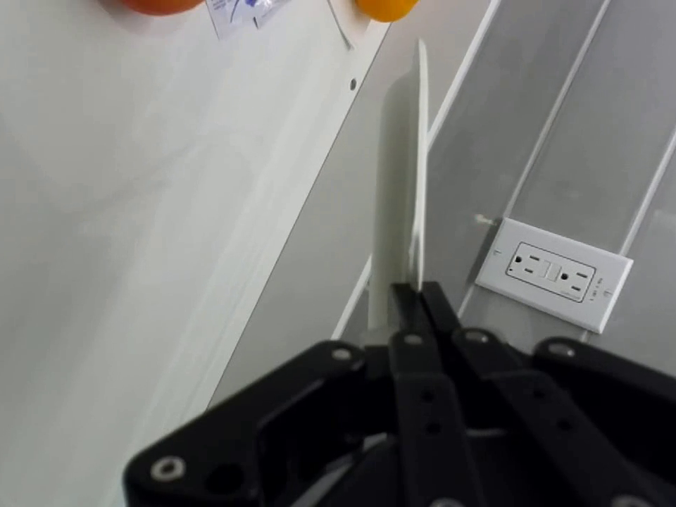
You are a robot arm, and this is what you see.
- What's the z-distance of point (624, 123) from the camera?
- 49.8cm
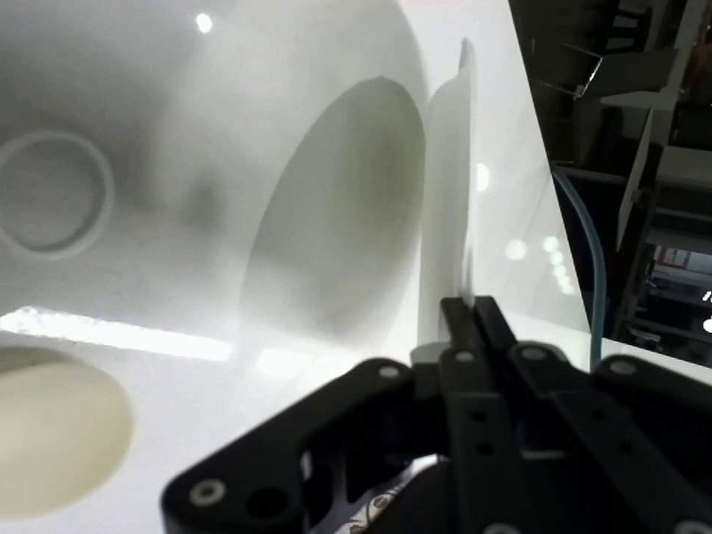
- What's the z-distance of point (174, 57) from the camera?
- 14.2cm
